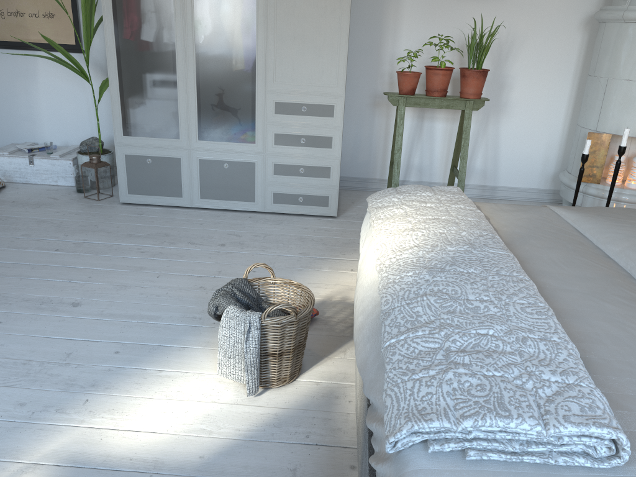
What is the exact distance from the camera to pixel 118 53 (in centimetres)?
612

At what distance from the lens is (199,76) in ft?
19.7

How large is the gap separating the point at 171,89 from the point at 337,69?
308cm

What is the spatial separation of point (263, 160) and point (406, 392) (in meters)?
2.65

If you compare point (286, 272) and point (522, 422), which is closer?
point (522, 422)

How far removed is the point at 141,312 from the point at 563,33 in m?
3.31

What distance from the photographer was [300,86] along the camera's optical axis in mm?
3283

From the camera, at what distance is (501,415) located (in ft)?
2.93

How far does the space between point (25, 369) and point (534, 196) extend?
3571 millimetres

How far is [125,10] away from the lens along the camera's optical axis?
18.8 ft

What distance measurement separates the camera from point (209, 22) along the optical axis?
544cm

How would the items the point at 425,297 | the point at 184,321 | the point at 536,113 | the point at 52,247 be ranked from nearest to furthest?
the point at 425,297 → the point at 184,321 → the point at 52,247 → the point at 536,113

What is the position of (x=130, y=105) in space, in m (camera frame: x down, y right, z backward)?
(-1.53, -2.01, -5.90)

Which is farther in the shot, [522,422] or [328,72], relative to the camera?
[328,72]

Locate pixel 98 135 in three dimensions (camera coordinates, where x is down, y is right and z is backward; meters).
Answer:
(-0.87, -1.69, -4.23)

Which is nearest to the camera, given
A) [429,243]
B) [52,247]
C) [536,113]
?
[429,243]

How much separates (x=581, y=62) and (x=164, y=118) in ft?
13.0

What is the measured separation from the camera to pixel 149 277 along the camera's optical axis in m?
2.65

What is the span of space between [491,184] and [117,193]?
9.00ft

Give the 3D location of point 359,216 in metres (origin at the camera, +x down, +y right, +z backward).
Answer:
(-0.21, 0.28, -3.64)

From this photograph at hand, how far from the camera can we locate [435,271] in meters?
1.39

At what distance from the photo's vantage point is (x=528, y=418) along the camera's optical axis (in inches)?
35.0

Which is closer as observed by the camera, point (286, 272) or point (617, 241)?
point (617, 241)
